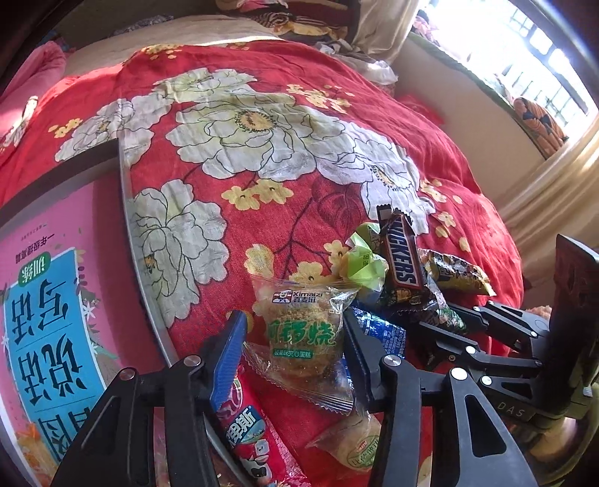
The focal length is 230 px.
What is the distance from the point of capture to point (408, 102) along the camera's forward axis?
3.571 ft

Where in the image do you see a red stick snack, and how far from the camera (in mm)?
(243,430), 90 mm

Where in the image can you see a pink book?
(49, 299)

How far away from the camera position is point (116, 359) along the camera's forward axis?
99mm

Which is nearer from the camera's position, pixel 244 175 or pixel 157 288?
pixel 157 288

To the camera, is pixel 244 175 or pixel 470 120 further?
pixel 470 120

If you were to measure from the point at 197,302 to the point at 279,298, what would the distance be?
5.3cm

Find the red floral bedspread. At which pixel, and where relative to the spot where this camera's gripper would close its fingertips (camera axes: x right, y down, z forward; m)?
(299, 168), offset (0.004, -0.108, 0.052)

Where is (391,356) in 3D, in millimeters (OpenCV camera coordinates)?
(37, 38, 78)

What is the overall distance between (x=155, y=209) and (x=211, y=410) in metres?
0.146

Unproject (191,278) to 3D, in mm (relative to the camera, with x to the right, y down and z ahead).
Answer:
(-65, 14, 134)

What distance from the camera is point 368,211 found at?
18.1cm

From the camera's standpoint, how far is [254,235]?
6.00 inches

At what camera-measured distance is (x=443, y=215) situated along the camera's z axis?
21.5 centimetres

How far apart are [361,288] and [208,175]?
5.59 inches

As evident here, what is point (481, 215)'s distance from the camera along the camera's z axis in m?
0.249

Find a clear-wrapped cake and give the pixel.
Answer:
(303, 330)

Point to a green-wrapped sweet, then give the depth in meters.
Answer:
(363, 258), 0.142 meters

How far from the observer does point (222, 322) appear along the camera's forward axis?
129 mm

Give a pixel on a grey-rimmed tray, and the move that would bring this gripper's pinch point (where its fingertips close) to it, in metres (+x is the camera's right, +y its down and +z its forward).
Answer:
(127, 209), offset (-0.104, -0.064, -0.016)

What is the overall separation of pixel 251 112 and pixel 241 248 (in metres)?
0.165

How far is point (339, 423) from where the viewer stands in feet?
0.354

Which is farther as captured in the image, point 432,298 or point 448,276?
point 448,276
